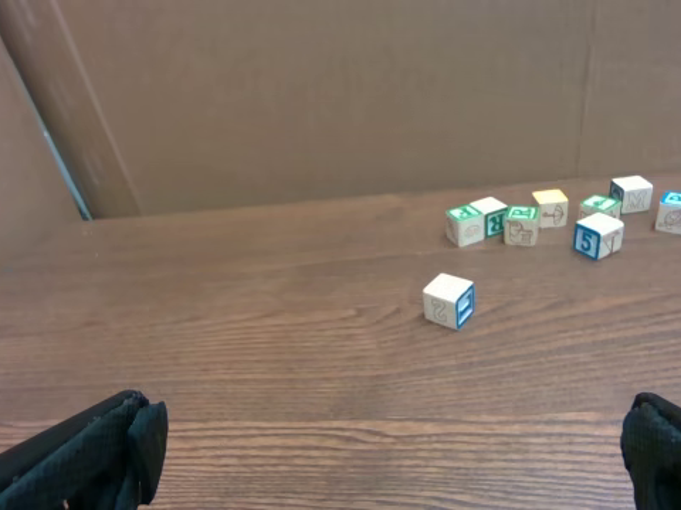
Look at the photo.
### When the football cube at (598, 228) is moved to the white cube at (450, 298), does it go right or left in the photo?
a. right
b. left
b.

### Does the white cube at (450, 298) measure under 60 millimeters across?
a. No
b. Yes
b.

